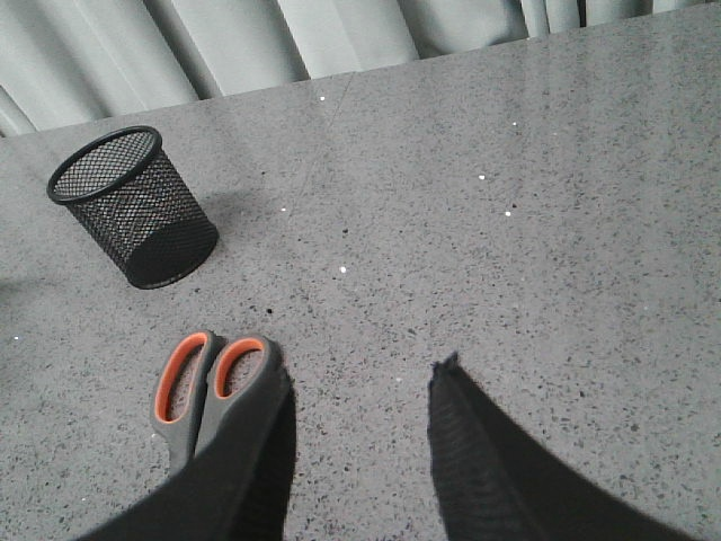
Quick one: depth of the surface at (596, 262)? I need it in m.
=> roughly 0.327 m
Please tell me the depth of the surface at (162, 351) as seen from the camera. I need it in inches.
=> roughly 15.1 in
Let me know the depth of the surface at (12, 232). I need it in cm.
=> roughly 58.6 cm
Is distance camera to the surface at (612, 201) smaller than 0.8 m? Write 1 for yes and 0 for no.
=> 1
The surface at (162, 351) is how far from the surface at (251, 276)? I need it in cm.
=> roughly 8.1 cm
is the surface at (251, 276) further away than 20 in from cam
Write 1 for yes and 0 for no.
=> 0
